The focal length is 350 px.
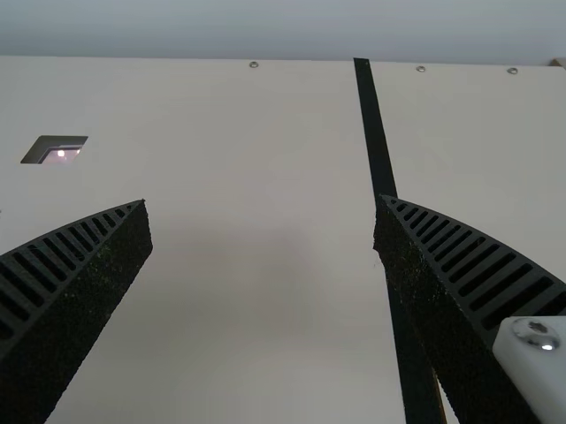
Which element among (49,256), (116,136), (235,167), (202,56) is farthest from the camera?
(202,56)

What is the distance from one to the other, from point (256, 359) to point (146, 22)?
1.813 feet

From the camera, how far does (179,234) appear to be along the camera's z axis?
0.340 meters

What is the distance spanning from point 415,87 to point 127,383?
0.498m

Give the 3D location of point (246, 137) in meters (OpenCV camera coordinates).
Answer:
(-0.046, -0.092, 0.431)

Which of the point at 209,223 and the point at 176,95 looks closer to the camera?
the point at 209,223

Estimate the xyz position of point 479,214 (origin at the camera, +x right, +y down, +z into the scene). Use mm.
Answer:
(203, 3, 357)

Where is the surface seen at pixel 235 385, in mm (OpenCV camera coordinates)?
(-35, 128, 255)

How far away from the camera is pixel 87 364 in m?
0.264

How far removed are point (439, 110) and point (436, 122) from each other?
28 mm

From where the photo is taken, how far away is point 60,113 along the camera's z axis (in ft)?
1.516

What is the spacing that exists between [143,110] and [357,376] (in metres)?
0.412

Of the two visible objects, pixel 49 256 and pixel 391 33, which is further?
pixel 391 33

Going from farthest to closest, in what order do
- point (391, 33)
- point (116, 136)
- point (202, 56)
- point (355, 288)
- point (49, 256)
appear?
1. point (202, 56)
2. point (391, 33)
3. point (116, 136)
4. point (355, 288)
5. point (49, 256)

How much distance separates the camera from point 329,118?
17.89 inches

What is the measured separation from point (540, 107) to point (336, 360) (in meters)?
0.458

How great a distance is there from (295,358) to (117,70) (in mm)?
499

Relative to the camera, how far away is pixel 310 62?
54.4 centimetres

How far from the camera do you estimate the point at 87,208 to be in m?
0.361

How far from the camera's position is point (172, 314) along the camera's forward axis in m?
0.290

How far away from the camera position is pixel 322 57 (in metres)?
0.591

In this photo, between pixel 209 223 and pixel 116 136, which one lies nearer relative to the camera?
pixel 209 223

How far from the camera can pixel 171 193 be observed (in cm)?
37.4
